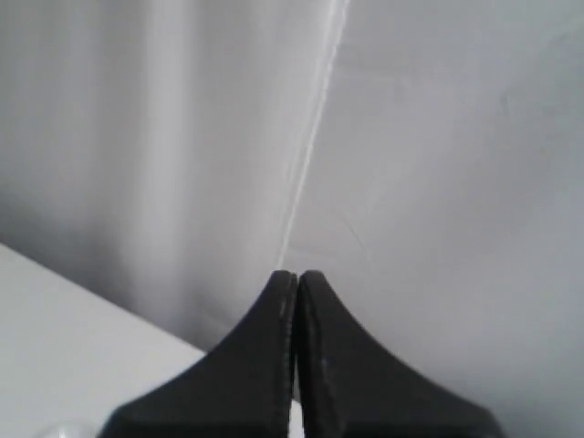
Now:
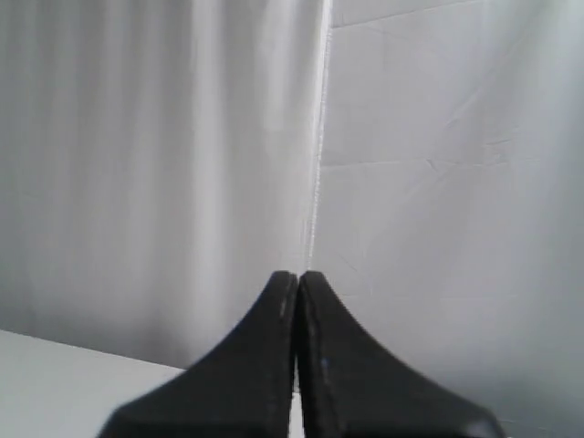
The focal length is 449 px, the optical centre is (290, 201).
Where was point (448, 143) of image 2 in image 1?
[547, 86]
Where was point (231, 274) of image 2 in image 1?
[193, 199]
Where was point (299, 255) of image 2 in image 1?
[285, 198]
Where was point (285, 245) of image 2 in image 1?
[268, 179]
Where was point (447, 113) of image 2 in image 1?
[563, 35]
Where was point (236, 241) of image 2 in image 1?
[204, 159]
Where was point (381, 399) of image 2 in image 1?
on the gripper
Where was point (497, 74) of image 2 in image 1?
out of view
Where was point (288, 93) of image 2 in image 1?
out of view
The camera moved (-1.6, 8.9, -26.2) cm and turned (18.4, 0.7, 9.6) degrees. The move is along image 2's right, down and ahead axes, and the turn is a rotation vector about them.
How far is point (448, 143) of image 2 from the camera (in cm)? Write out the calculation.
In image 1: (547, 86)
Lens distortion: small
Without the rotation = (547, 86) rotated by (-18.4, -0.7, -9.6) degrees = (519, 194)
Disparity in x = 519 - 448 = 71 px
Pixels from centre = 519 - 290 = 229 px
Depth = (focal length · move right - pixels from centre · move ahead) / disparity = (449 · (-1.6) - 229 · (-26.2)) / 71 = (-718.4 - (-5999.8)) / 71 = 5281.4 / 71 = 74.4 cm
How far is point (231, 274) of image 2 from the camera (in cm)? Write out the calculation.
In image 1: (193, 199)
Lens distortion: small
Without the rotation = (193, 199) rotated by (-18.4, -0.7, -9.6) degrees = (195, 366)
Disparity in y = 366 - 274 = 92 px
Pixels from centre = 366 - 201 = 165 px
Depth = (focal length · move down - pixels from centre · move ahead) / disparity = (449 · 8.9 - 165 · (-26.2)) / 92 = (3996.1 - (-4323)) / 92 = 8319.1 / 92 = 90.4 cm
